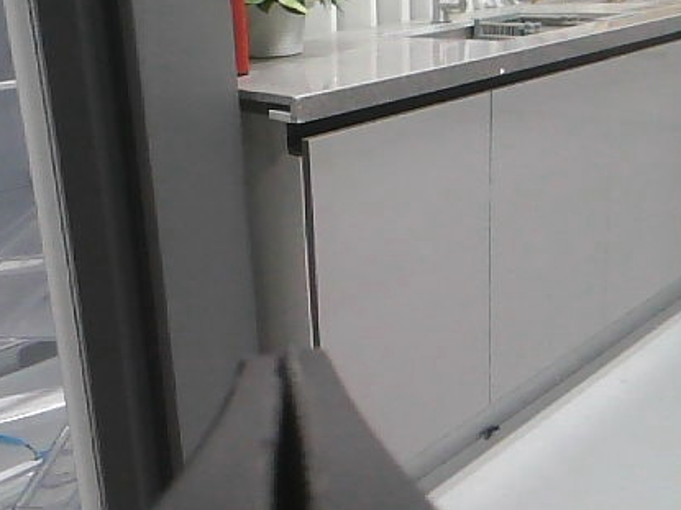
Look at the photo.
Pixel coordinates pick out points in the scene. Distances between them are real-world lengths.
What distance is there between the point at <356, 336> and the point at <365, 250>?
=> Just about 15 cm.
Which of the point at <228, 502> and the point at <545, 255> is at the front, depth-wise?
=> The point at <228, 502> is closest.
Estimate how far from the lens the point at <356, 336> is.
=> It's about 143 cm away.
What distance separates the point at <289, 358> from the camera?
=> The depth is 11 cm.
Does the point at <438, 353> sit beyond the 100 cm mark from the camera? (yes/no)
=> Yes.
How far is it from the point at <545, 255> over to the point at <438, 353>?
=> The distance is about 42 cm.
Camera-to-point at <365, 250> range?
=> It's about 142 cm away.
